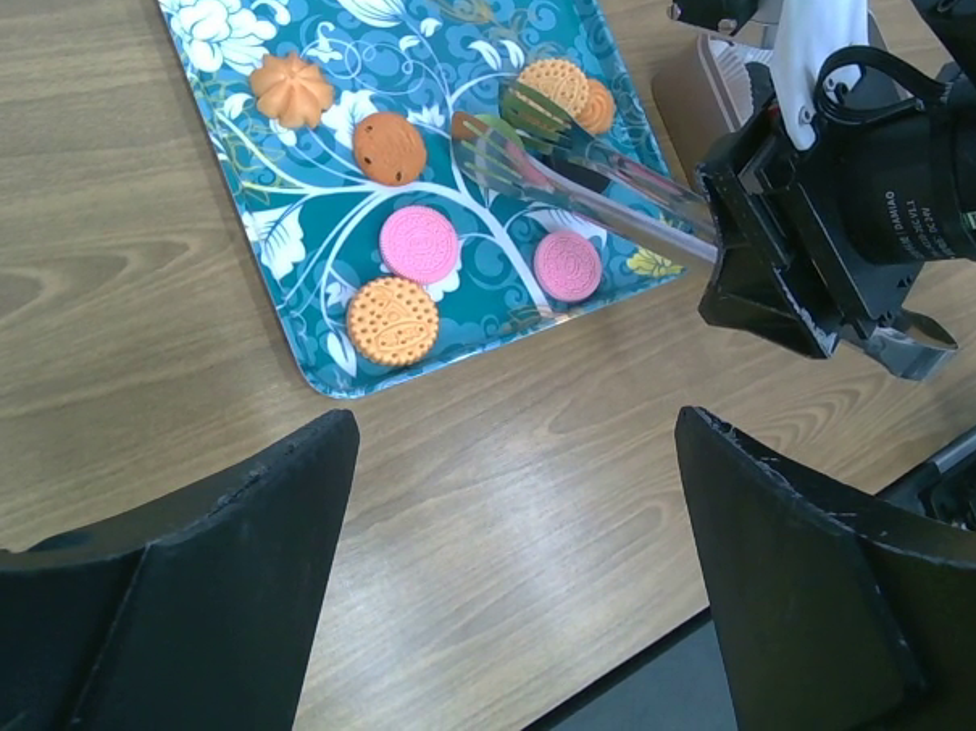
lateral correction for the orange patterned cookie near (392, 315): left
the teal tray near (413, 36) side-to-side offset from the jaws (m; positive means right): -0.062
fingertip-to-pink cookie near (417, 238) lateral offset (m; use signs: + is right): -0.056
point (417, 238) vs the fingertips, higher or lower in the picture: higher
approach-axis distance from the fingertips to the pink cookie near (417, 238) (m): 0.191
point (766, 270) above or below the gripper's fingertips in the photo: above
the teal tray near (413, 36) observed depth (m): 0.380
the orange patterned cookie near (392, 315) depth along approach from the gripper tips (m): 0.144
